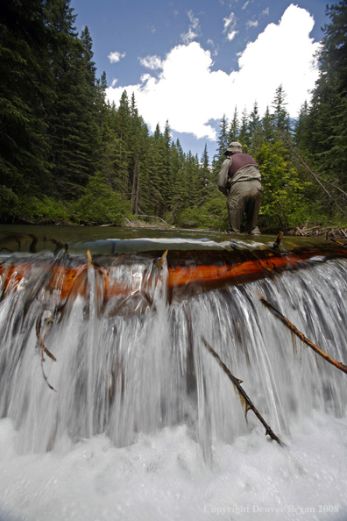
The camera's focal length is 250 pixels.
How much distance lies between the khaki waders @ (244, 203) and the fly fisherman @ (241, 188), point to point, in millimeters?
about 291 mm

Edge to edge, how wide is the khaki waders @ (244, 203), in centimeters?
about 55.9 cm

